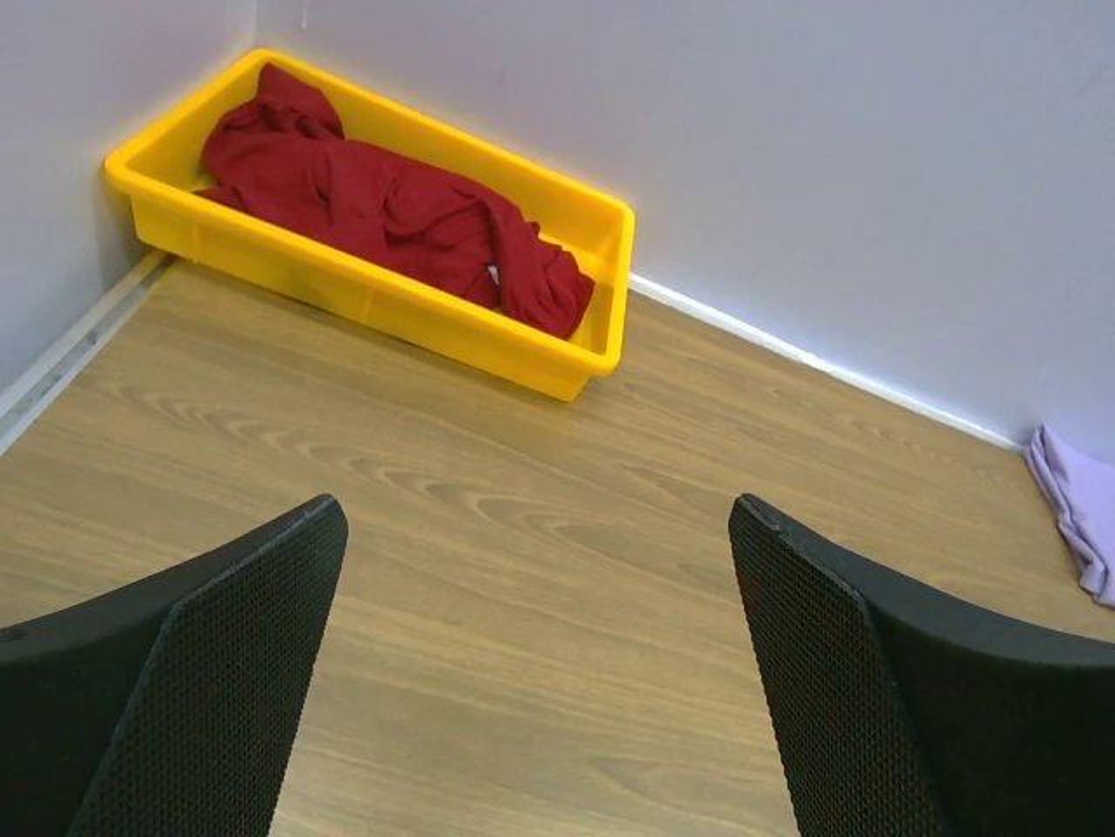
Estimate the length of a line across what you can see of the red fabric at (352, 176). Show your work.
Actual size ≈ 31.7 cm
Edge pixels: (219, 123), (575, 265)
Apparent size = √((575 - 219)² + (265 - 123)²) = 383 px
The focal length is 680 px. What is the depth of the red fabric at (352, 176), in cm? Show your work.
Distance from the camera = focal length · actual size / apparent size = 680 · 31.7 / 383 = 56.3 cm
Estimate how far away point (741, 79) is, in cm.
57.3
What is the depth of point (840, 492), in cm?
61.2
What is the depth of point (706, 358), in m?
0.665
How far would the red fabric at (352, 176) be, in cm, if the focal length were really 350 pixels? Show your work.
Distance from the camera = focal length · actual size / apparent size = 350 · 31.7 / 383 = 29.0 cm
